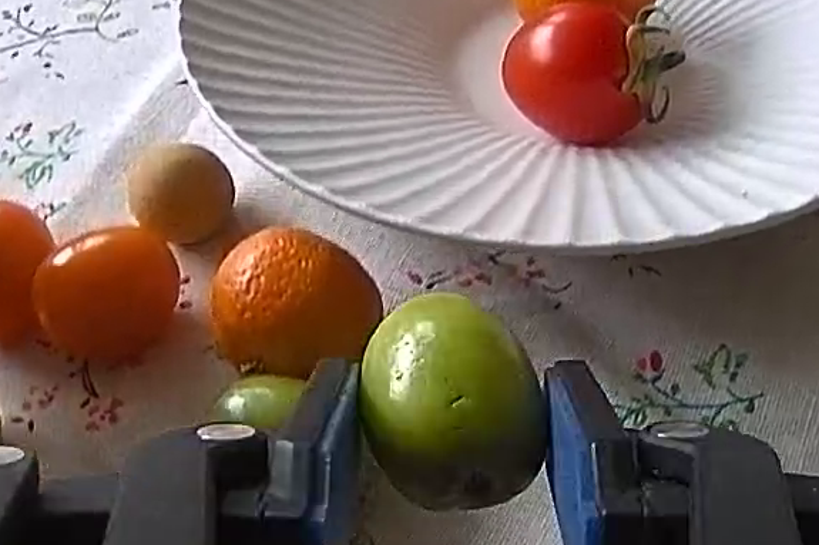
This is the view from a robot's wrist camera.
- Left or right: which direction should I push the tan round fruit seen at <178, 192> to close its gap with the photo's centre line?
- Right
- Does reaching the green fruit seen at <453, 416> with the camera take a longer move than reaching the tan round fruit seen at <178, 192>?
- No
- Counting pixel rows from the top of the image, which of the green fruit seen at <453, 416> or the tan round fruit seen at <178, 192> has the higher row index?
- The green fruit
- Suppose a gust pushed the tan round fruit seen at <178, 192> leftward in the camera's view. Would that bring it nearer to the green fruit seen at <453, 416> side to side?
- No
